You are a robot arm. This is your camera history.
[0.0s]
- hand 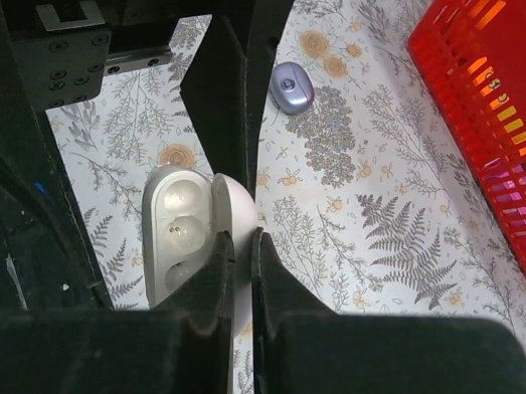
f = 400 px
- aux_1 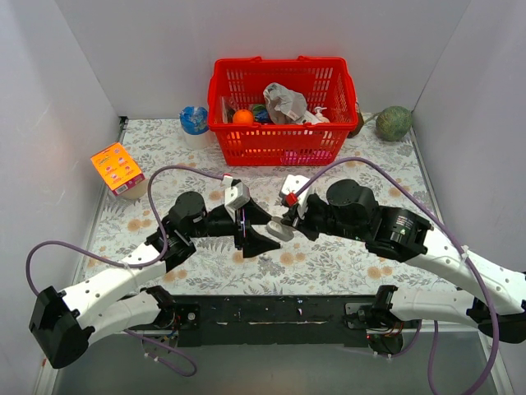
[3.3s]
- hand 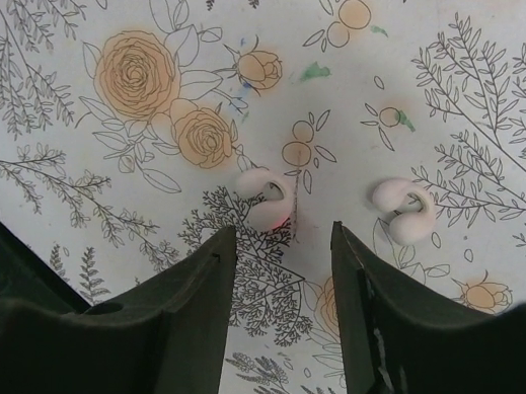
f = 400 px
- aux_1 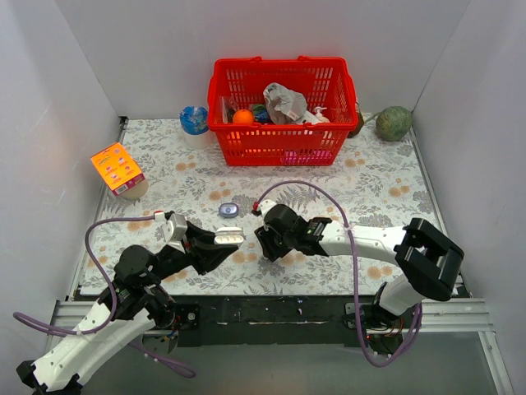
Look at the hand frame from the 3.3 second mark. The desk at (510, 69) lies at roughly 14 cm from the camera.
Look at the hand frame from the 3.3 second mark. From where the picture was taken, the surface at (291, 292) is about 19 cm away.
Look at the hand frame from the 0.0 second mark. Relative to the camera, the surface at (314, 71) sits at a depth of 50 cm.
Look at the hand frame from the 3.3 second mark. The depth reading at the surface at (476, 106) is 15 cm.
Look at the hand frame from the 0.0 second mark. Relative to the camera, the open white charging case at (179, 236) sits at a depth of 15 cm.
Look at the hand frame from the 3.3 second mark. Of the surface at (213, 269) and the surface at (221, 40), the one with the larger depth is the surface at (221, 40).
